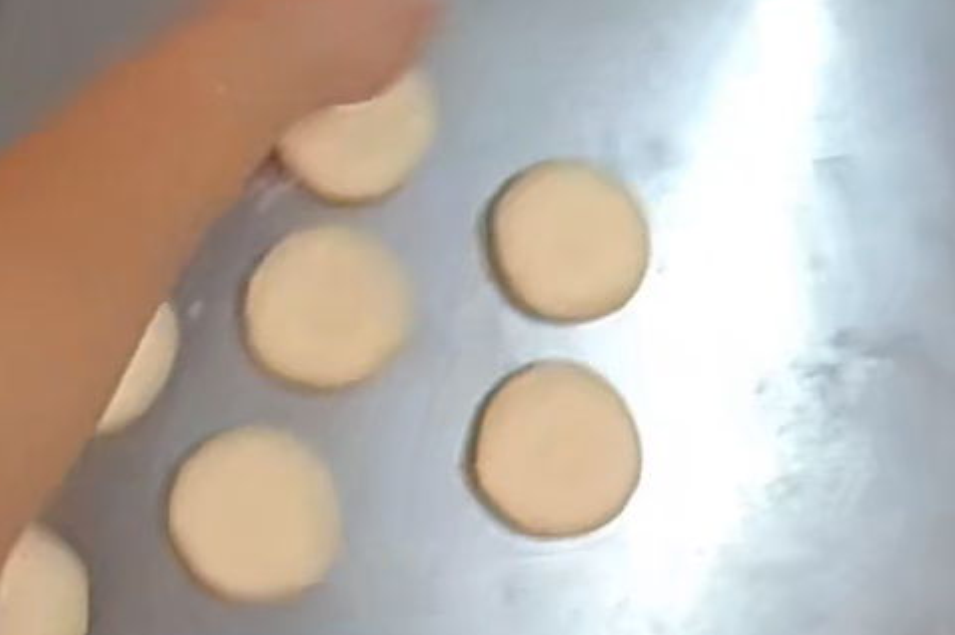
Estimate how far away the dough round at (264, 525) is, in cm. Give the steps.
Opposite edges: (253, 427), (253, 603)
Physical size ≈ 7.2 cm
Apparent size = 603 − 427 = 176 px
Focal length ≈ 1330 px
Distance from the camera = focal length × physical size / apparent size = 1330 × 7.2 / 176 = 54.4 cm
